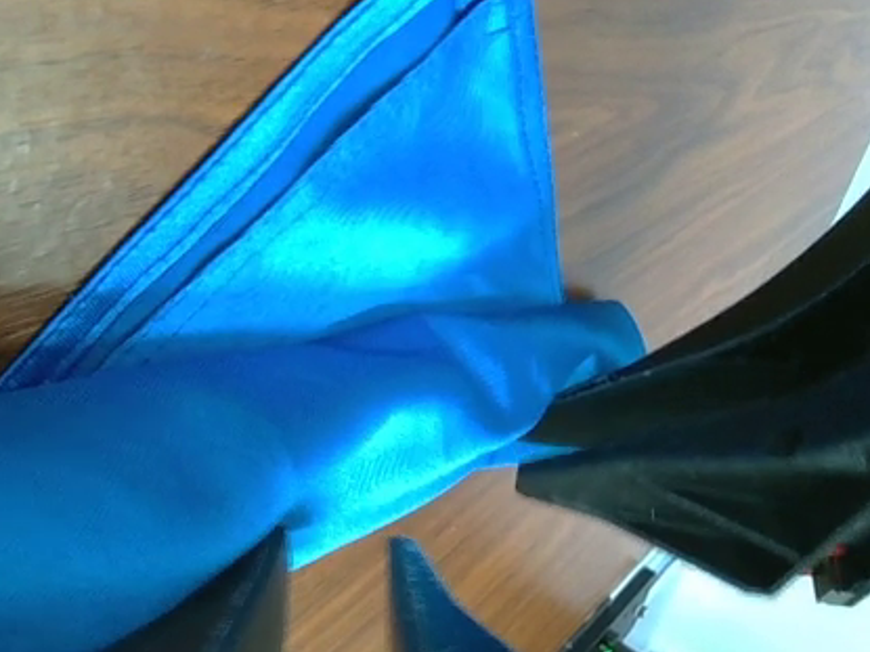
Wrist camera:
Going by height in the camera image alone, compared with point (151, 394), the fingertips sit lower.
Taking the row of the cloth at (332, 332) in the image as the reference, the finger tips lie below it.
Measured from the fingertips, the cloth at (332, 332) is 0.046 meters away.
